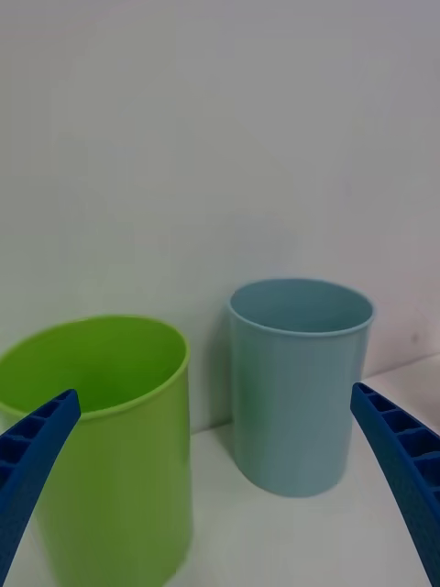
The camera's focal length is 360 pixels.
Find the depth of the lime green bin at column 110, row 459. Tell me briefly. Maybe 26.0 centimeters.
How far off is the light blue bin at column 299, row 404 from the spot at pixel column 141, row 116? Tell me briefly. Close to 33.6 centimeters.
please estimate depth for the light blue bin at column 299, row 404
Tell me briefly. That's 37.6 centimeters.
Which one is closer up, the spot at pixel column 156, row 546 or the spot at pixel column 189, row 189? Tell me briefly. Going with the spot at pixel column 156, row 546.
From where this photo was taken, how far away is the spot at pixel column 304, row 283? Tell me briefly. About 47.8 centimeters.
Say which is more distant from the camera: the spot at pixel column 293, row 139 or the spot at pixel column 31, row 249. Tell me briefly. The spot at pixel column 293, row 139 sits farther back.
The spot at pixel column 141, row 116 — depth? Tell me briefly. Approximately 36.1 centimeters.
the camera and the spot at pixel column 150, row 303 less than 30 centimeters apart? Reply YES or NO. NO
